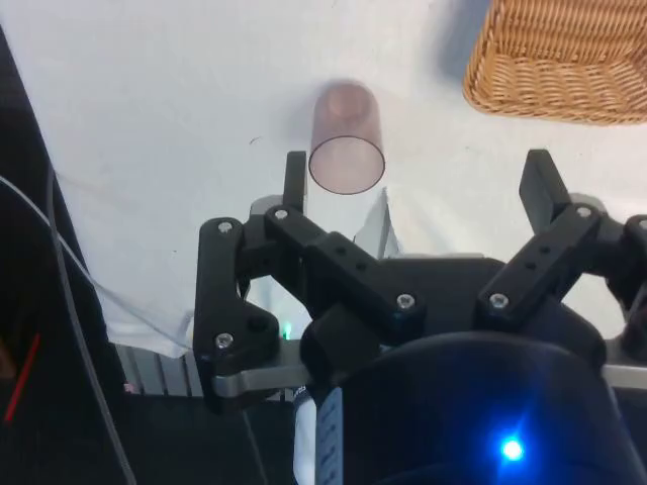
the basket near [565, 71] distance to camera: 560 mm.
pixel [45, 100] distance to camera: 624 mm.
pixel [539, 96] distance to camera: 549 mm.
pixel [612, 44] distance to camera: 547 mm.
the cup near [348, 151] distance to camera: 537 mm.
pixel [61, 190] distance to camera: 715 mm.
